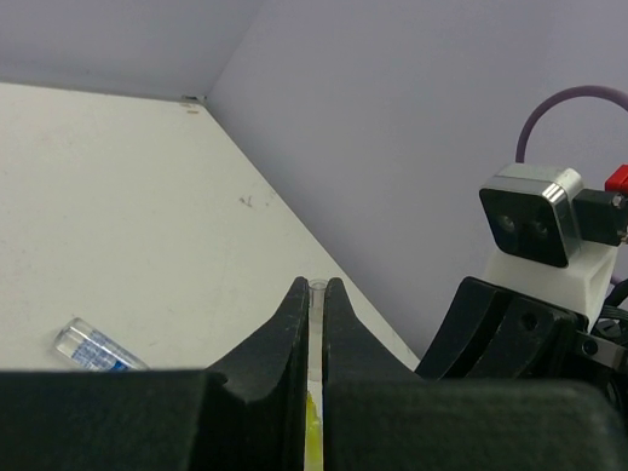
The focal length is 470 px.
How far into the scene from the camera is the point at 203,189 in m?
0.753

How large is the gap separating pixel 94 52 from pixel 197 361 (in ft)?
1.725

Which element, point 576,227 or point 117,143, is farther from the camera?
point 117,143

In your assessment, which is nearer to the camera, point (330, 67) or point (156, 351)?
point (156, 351)

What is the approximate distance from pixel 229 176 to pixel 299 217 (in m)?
0.167

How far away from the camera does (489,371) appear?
0.615 ft

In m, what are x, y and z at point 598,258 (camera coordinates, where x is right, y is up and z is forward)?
(0.126, -0.010, 0.200)

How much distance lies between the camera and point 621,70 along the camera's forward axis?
0.614m

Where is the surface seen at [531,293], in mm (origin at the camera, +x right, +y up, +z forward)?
(101, -27, 213)

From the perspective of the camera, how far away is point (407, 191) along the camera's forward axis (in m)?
0.803

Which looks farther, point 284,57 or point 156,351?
point 284,57

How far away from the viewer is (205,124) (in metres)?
0.904

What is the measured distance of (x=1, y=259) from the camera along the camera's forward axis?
1.541ft

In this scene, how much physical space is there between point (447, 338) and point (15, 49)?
0.718 m

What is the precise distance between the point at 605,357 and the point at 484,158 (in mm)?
596

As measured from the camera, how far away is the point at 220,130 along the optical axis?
92.7cm

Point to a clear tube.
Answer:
(98,350)

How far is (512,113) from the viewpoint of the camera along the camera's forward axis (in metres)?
0.696
